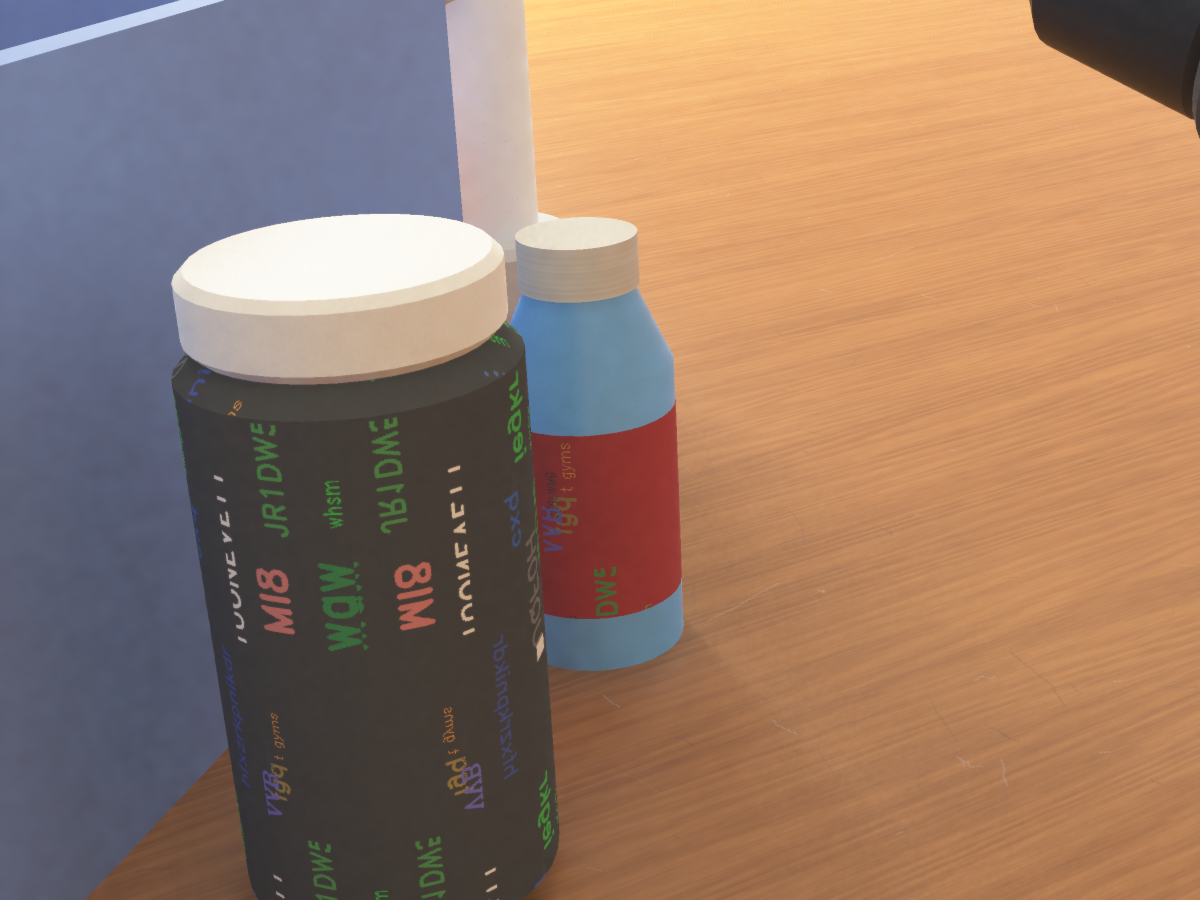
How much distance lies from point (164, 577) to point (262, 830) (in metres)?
0.072

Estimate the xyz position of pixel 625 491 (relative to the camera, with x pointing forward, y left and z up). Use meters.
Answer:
(0.418, -0.006, -0.010)

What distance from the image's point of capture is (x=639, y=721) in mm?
412

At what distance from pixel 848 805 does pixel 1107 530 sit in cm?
16.2

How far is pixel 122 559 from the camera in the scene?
14.22 inches

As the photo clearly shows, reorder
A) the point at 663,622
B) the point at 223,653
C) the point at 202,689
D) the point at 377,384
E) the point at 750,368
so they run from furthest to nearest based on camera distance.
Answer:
the point at 750,368 > the point at 663,622 > the point at 202,689 > the point at 223,653 > the point at 377,384

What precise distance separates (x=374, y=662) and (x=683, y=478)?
0.826 feet

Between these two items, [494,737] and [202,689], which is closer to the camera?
[494,737]

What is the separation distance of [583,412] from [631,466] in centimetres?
1.9

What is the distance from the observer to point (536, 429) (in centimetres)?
41.3

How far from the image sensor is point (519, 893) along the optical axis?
0.339m

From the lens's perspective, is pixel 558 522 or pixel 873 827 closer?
pixel 873 827

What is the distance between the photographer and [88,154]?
0.339 metres

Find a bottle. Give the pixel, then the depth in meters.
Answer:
(600, 445), 0.411 meters

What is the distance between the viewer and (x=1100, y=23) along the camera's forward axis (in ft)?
1.210

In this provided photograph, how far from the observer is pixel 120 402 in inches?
14.03

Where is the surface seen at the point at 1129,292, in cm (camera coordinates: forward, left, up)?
(70.1, -21.8, 6.5)

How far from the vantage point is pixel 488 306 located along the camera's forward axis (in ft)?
0.989
